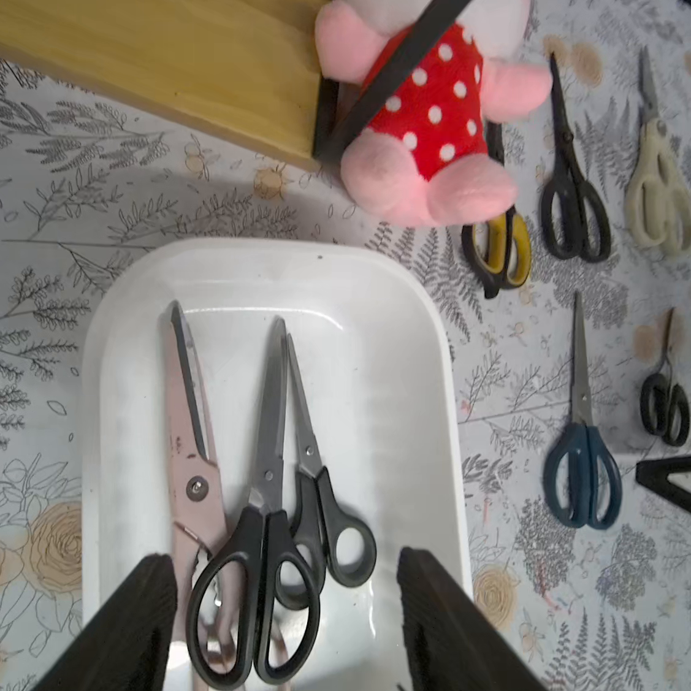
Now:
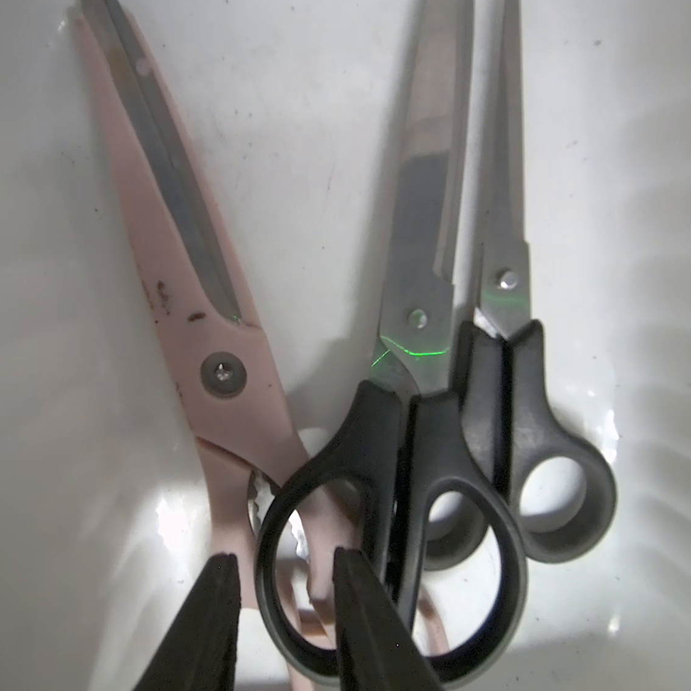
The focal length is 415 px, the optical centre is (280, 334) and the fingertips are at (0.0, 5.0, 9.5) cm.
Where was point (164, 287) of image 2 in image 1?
[179, 440]
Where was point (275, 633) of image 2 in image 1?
[195, 658]
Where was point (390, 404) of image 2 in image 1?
[257, 517]
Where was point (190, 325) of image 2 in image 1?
[187, 460]
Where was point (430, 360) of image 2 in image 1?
[275, 495]
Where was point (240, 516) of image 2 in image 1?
[188, 574]
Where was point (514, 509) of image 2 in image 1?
[325, 562]
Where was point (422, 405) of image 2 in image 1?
[271, 517]
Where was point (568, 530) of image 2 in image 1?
[358, 571]
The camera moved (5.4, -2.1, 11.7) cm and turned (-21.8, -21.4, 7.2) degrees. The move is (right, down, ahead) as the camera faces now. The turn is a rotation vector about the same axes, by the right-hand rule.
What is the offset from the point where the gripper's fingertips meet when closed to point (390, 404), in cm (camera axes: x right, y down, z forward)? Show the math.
Same point in image 1: (257, 517)
Lens distortion: small, but non-square pixels can throw off triangulation
Depth: about 10.3 cm
Right of the camera = (x - centre x) * depth / focal length = (390 - 280) * 10.3 / 415 = 2.7 cm
Down from the camera = (y - centre y) * depth / focal length = (404 - 334) * 10.3 / 415 = 1.7 cm
From the fingertips = (right, down, depth) - fingertips = (2.7, 1.7, 10.3) - (0.0, 5.0, 9.5) = (2.7, -3.3, 0.8) cm
If I closed now, would that point be between the fingertips? no
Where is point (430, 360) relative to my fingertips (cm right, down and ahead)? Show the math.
Same point in image 1: (275, 495)
Lens distortion: small, but non-square pixels can throw off triangulation
Depth: about 10.3 cm
Right of the camera = (x - centre x) * depth / focal length = (430 - 280) * 10.3 / 415 = 3.7 cm
Down from the camera = (y - centre y) * depth / focal length = (360 - 334) * 10.3 / 415 = 0.6 cm
From the fingertips = (right, down, depth) - fingertips = (3.7, 0.6, 10.3) - (0.0, 5.0, 9.5) = (3.7, -4.4, 0.8) cm
If I closed now, would that point be between the fingertips? no
